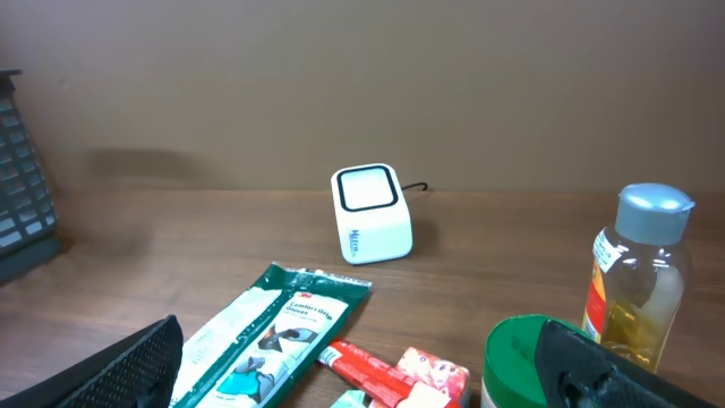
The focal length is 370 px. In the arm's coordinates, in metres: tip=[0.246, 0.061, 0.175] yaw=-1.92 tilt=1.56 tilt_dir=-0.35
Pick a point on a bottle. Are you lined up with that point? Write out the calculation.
Bottle: at (634, 278)
Spot straight below the gripper: below the image
Gap right in the image ≈ 0.154 m
Gap up in the image ≈ 0.106 m
Image right, in the arm's axes = (cos(yaw), sin(yaw)) = (cos(-1.92), sin(-1.92)) = (-0.342, -0.940)
Image up, in the arm's axes = (-sin(yaw), cos(yaw)) = (0.940, -0.342)
Move = gap right · image right + gap up · image up = 0.154 · (-0.342, -0.940) + 0.106 · (0.940, -0.342) = (0.047, -0.181) m
Target = tip + move = (0.246, 0.061) + (0.047, -0.181) = (0.293, -0.120) m
Distance to move = √(0.047² + (-0.181)²) = 0.187 m
Lined up (within 0.02 m)? 0.187 ≥ 0.02, so no
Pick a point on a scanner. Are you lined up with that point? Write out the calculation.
Scanner: at (370, 213)
Spot straight below the gripper: below the image
Gap right in the image ≈ -0.002 m
Gap up in the image ≈ 0.324 m
Image right, in the arm's axes = (cos(yaw), sin(yaw)) = (cos(-1.92), sin(-1.92)) = (-0.342, -0.940)
Image up, in the arm's axes = (-sin(yaw), cos(yaw)) = (0.940, -0.342)
Move = gap right · image right + gap up · image up = -0.002 · (-0.342, -0.940) + 0.324 · (0.940, -0.342) = (0.305, -0.109) m
Target = tip + move = (0.246, 0.061) + (0.305, -0.109) = (0.551, -0.048) m
Distance to move = √(0.305² + (-0.109)²) = 0.324 m
Lined up (within 0.02 m)? 0.324 ≥ 0.02, so no
